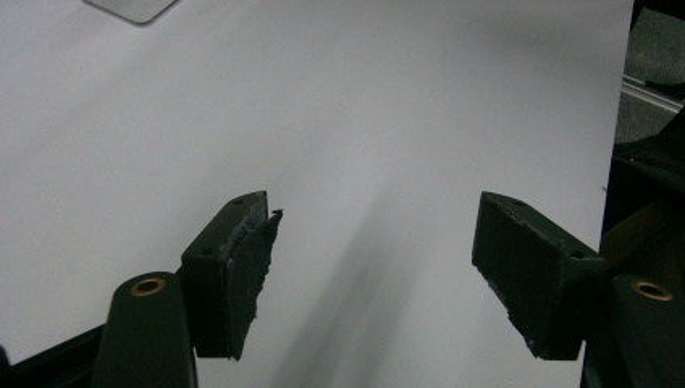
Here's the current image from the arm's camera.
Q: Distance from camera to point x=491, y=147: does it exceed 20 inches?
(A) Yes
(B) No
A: (B) No
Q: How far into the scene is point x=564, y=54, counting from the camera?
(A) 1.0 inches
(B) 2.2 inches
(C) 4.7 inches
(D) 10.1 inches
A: (D) 10.1 inches
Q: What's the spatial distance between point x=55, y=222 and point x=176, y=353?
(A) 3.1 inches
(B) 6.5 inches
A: (B) 6.5 inches
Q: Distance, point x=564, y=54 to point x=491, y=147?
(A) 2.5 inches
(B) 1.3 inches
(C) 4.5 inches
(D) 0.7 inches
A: (C) 4.5 inches
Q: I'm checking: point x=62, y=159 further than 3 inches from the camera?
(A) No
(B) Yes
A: (B) Yes
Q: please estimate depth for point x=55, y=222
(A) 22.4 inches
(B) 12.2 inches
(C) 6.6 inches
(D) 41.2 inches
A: (C) 6.6 inches
